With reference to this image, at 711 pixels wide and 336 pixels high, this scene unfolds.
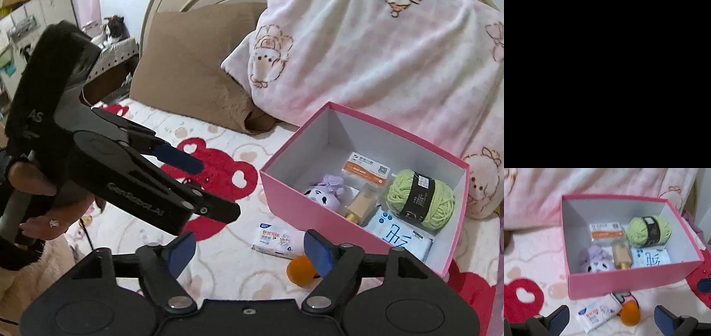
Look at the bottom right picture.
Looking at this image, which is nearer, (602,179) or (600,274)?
(600,274)

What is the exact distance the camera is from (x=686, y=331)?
0.073 meters

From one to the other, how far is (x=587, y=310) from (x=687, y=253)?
0.266m

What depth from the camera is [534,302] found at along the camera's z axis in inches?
12.31

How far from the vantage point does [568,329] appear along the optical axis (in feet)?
0.975

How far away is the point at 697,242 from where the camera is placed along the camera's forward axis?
0.514 m

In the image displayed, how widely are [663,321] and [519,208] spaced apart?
35.6 cm

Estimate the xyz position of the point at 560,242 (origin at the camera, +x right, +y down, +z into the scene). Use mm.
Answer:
(-118, -25, 412)

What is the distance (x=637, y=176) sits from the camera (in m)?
0.391

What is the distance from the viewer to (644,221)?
0.407 m

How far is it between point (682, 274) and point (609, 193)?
25.5 cm

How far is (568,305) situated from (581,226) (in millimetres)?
205

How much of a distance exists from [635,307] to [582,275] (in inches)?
5.50

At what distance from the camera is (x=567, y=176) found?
1.061 ft

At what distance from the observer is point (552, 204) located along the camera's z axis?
0.361 metres

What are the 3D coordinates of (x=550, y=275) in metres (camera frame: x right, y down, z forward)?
(-0.126, 0.050, 0.358)

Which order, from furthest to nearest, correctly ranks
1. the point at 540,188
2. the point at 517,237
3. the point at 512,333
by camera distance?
the point at 517,237, the point at 540,188, the point at 512,333

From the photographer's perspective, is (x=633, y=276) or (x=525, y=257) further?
(x=525, y=257)

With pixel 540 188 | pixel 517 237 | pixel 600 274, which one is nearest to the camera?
pixel 600 274

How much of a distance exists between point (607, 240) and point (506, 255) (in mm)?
252

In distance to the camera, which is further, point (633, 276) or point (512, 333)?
point (633, 276)

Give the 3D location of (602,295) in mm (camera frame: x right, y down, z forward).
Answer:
(-11, 93, 352)

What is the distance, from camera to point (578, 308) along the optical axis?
0.327 m
